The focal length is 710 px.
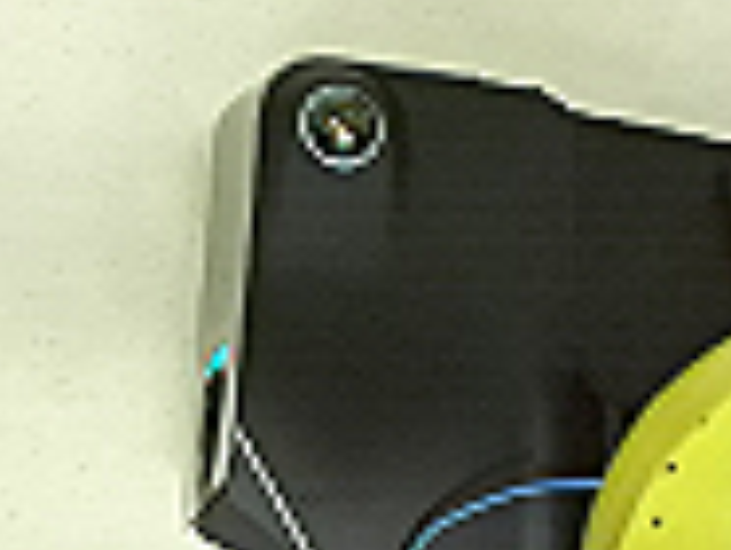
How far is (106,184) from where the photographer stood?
28.91 inches

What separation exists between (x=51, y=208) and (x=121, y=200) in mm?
63

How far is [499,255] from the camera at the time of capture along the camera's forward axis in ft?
1.56

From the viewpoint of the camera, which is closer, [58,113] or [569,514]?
[569,514]

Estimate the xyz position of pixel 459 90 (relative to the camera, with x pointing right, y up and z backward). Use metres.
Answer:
(0.067, 0.129, -0.499)

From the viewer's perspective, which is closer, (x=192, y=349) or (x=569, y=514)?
(x=569, y=514)

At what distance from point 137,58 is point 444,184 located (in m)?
0.41

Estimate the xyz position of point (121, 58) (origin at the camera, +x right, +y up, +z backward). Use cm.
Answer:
(-23.6, 21.2, -75.0)

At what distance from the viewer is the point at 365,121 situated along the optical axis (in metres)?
0.47

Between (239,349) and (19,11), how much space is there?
489 mm

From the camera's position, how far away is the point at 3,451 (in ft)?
2.25

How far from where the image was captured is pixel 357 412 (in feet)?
1.42

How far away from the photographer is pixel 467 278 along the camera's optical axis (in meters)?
0.47

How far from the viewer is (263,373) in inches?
17.03

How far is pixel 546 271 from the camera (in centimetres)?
47.6

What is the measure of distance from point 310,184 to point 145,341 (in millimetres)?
331

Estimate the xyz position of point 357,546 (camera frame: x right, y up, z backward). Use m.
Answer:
(-0.004, -0.157, -0.411)

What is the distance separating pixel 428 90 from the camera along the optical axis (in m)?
0.50

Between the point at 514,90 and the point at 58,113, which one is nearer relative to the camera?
the point at 514,90

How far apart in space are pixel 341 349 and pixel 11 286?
406mm

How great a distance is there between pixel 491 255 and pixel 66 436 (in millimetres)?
445
